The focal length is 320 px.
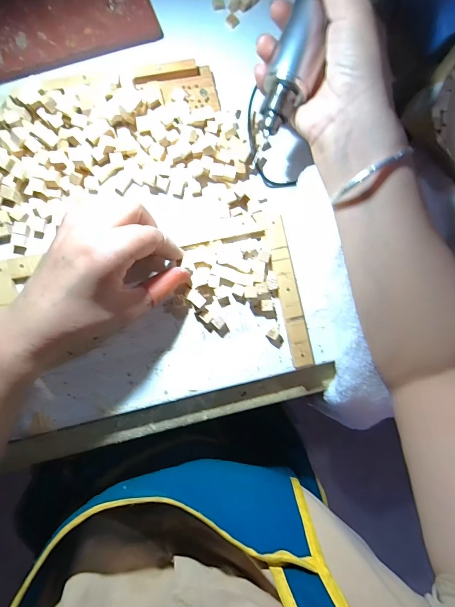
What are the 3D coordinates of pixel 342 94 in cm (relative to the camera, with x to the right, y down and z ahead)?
(8.0, -14.7, 22.3)

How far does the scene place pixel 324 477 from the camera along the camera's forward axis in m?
0.45

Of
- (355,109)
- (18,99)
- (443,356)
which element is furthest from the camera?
(18,99)

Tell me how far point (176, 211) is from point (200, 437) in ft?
0.94

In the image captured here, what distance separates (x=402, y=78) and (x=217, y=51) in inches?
8.36

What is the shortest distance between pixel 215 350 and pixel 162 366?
2.04 inches

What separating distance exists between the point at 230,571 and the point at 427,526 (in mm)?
139

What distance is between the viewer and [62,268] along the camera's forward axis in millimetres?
218

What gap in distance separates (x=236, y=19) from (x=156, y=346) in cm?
33.5

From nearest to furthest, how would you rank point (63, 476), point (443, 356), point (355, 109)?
point (355, 109)
point (443, 356)
point (63, 476)

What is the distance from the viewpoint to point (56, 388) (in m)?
0.28

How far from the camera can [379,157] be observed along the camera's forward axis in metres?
0.23

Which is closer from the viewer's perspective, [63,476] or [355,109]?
[355,109]

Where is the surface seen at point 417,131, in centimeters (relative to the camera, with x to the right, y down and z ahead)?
(17.1, -15.4, 28.6)

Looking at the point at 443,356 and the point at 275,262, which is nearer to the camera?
the point at 443,356

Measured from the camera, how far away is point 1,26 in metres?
0.28

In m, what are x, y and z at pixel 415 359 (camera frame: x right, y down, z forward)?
(0.152, 0.045, 0.257)

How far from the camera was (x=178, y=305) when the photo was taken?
0.29m

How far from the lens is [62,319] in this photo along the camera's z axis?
22.1 cm

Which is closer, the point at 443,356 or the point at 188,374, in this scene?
the point at 443,356

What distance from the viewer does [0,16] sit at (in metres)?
0.28

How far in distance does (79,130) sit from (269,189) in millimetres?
177

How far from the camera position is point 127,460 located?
0.39m
